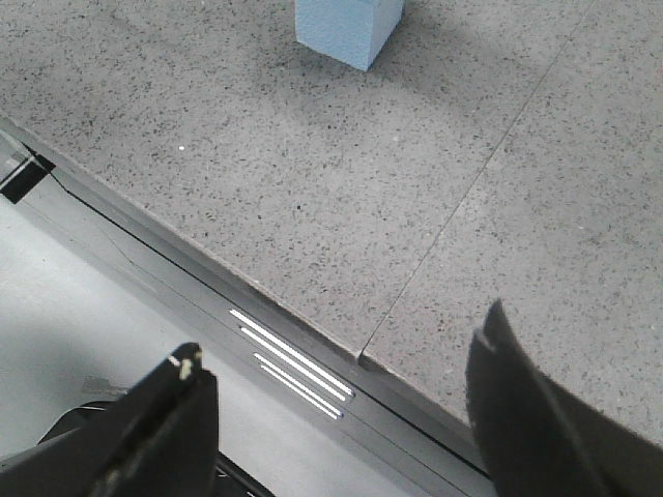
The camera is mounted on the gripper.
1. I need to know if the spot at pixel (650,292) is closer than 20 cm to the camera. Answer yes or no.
No
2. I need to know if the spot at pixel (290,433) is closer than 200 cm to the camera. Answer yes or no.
Yes
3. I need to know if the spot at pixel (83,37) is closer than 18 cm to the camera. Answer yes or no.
No
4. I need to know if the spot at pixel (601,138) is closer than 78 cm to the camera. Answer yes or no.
Yes
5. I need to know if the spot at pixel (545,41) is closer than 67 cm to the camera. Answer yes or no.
Yes
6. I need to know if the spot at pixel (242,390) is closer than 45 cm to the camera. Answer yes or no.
No
